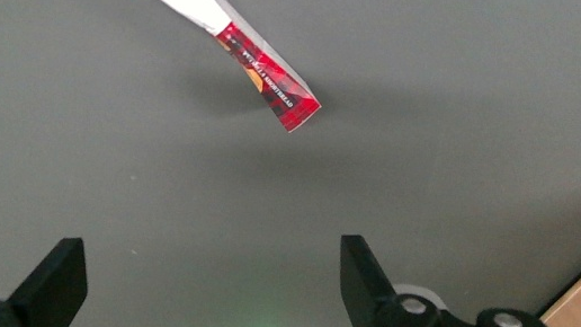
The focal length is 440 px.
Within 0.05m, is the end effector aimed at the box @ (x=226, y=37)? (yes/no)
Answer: no
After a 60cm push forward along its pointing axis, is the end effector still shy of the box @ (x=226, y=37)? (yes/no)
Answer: no
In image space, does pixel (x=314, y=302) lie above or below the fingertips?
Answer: below
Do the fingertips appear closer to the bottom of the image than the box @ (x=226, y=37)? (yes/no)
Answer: yes
